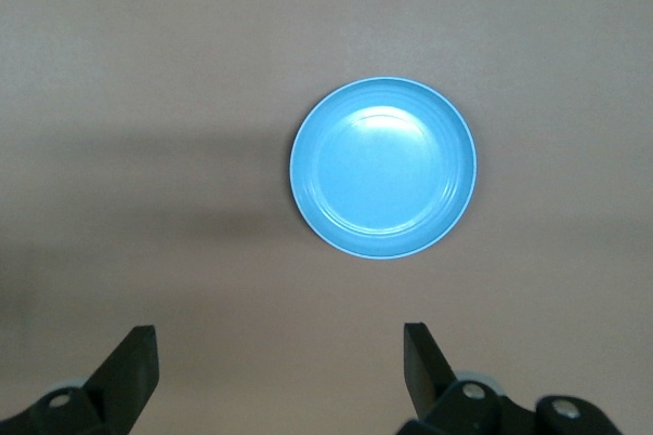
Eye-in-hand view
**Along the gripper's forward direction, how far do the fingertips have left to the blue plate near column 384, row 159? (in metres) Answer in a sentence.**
Depth-wise, along the approach, the blue plate near column 384, row 159 lies in front of the fingers by 0.303 m.

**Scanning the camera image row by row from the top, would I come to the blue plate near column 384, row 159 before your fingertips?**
Yes.

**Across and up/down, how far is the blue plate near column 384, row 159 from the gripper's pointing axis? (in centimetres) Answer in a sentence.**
Aligning the claw with the blue plate near column 384, row 159 in the gripper's frame takes 9.8 cm to the right and 4.4 cm up.

